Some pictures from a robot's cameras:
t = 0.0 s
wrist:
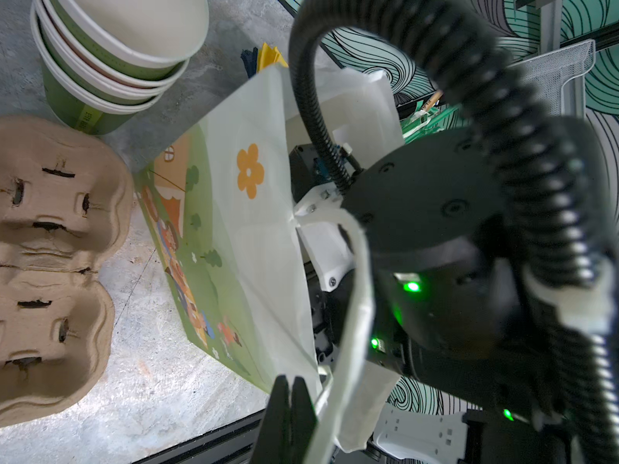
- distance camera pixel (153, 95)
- 20.5 centimetres
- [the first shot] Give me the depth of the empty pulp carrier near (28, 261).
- 17.7 centimetres
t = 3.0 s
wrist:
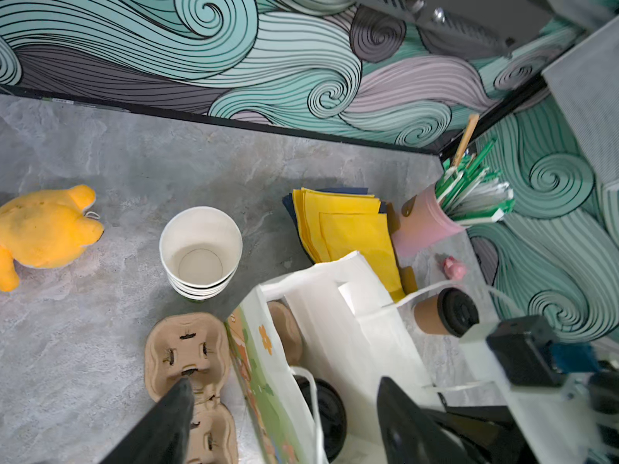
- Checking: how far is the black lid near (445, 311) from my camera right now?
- 51.6 centimetres
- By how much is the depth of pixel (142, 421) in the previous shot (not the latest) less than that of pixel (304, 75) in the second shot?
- 29.1 centimetres
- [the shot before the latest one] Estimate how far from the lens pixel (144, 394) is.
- 28.9 centimetres
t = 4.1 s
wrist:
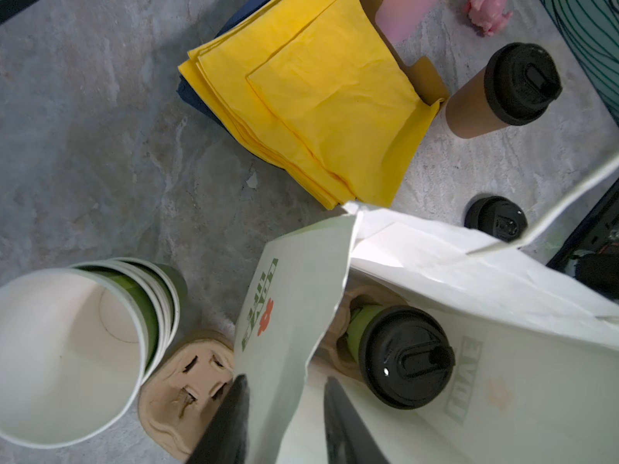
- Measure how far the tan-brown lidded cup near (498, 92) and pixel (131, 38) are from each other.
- 44.7 centimetres
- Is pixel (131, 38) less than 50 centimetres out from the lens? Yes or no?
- Yes
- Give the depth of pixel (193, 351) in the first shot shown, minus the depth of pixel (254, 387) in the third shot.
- 22.6 centimetres
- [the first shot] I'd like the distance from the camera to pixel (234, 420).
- 38.3 centimetres
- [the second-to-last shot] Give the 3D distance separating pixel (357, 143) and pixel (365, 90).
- 14.1 centimetres
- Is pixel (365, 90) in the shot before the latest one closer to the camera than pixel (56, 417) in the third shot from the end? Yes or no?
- No
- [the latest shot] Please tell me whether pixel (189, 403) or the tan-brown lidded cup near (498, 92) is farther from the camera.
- The tan-brown lidded cup near (498, 92)
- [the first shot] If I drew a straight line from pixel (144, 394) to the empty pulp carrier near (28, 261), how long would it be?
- 19.6 centimetres
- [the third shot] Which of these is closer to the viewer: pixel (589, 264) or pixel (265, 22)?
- Pixel (265, 22)
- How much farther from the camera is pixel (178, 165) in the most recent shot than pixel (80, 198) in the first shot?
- 8.9 centimetres
